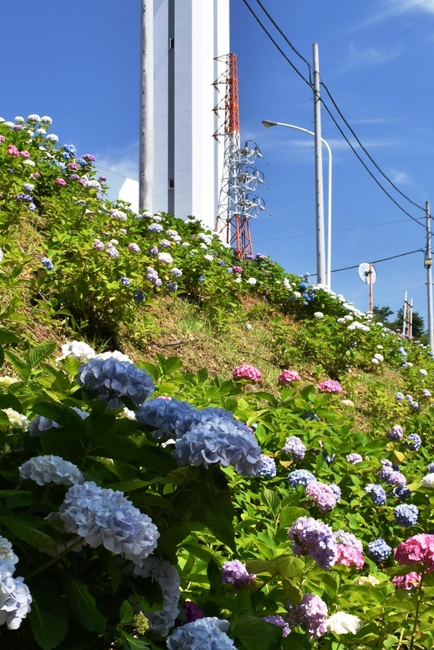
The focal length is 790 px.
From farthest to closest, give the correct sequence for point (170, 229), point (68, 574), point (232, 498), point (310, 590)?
point (170, 229) > point (232, 498) > point (310, 590) > point (68, 574)

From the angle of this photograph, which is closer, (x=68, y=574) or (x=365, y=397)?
(x=68, y=574)

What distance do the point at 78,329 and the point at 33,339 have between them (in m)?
0.85

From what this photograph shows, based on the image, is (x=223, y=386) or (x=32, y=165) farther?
(x=32, y=165)

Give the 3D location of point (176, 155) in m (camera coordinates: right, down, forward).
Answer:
(-2.52, -10.78, 50.77)

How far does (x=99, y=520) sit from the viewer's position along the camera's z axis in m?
1.32

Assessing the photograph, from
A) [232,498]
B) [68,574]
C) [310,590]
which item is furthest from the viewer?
[232,498]

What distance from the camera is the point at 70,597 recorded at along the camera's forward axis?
1.38 m

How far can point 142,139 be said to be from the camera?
34.2ft

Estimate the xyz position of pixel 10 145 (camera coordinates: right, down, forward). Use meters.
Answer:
(-2.09, -1.83, 8.26)

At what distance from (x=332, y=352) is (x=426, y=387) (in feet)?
8.34

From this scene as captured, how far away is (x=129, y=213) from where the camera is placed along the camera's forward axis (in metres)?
9.05

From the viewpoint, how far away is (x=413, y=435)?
18.6ft

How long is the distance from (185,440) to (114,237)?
18.3 ft

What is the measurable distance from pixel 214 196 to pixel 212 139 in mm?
3582

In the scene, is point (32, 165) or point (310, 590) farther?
point (32, 165)

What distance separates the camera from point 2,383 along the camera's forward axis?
8.01ft

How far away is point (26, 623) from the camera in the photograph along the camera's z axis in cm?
145

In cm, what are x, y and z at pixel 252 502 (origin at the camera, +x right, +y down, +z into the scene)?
(16, 79, 349)

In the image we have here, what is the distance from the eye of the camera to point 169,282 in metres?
7.44

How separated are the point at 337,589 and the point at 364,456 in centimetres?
177

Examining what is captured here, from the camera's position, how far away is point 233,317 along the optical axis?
331 inches

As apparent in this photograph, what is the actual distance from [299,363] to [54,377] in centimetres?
624
